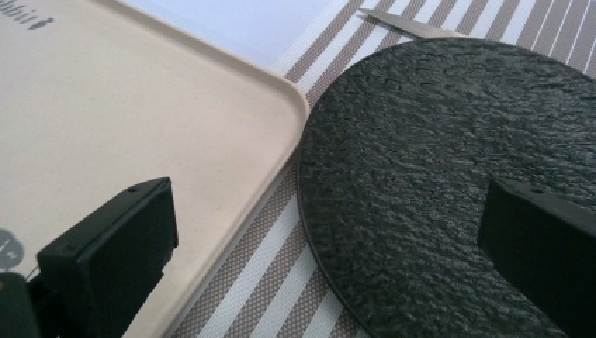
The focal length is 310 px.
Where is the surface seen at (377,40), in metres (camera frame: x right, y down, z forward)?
(0.064, -0.103, 0.244)

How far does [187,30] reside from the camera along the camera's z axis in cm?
25.3

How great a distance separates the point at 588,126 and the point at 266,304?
0.715 ft

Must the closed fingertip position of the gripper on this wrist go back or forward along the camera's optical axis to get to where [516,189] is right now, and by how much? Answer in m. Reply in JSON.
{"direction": "back", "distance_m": 0.031}

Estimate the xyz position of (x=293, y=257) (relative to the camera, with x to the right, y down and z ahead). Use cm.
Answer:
(-0.3, 5.0, 17.4)

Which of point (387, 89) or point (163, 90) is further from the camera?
point (163, 90)

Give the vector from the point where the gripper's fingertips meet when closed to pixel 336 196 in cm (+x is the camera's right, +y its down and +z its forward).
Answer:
(1.3, 0.9, 5.6)

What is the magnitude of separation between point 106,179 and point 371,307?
0.574 feet

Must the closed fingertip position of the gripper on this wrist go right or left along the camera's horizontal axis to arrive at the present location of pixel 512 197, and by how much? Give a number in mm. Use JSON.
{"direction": "right", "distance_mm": 47}

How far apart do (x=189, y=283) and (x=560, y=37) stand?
0.325m

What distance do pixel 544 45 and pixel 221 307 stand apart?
30.0 centimetres

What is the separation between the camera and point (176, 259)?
0.171 m

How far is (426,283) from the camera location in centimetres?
15.2

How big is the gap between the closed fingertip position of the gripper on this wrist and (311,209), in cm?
5.1

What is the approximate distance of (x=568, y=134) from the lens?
18.5 centimetres

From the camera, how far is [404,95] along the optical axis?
0.655 ft

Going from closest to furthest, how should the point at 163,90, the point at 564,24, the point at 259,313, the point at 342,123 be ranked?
the point at 259,313 → the point at 342,123 → the point at 163,90 → the point at 564,24

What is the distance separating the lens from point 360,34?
0.247 m

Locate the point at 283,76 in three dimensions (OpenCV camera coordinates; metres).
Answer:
(-0.010, -0.064, 0.212)

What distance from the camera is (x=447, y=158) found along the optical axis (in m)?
0.184

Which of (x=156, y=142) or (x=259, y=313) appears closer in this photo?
(x=259, y=313)

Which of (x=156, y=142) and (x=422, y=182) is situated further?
(x=156, y=142)

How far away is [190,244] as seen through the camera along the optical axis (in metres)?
0.175

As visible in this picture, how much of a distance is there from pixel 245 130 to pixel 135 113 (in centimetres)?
8.1

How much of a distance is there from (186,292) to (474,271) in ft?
0.497

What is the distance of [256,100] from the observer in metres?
0.217

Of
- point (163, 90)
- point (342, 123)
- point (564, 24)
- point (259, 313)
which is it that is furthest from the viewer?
point (564, 24)
